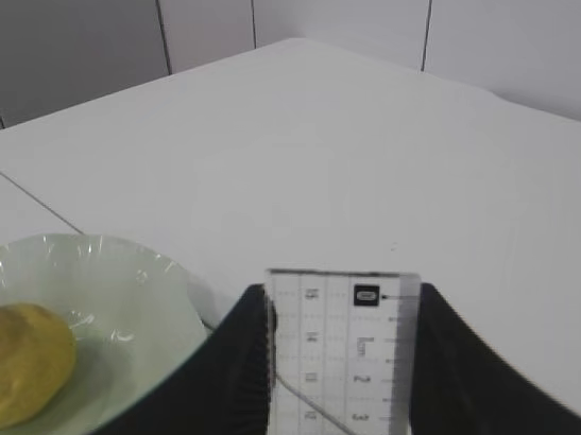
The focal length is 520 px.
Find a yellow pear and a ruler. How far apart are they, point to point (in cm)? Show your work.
Yellow pear: at (32, 363), depth ≈ 30.9 cm
Ruler: at (342, 363), depth ≈ 10.8 cm
Gap across the image ≈ 19.4 cm
Depth gap = 30.9 - 10.8 = 20.1 cm
Distance = √(gap across the image² + depth gap²) = √(19.4² + 20.1²) = 27.9 cm
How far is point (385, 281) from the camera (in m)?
0.10
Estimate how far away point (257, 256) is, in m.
0.47
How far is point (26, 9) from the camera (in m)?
1.09
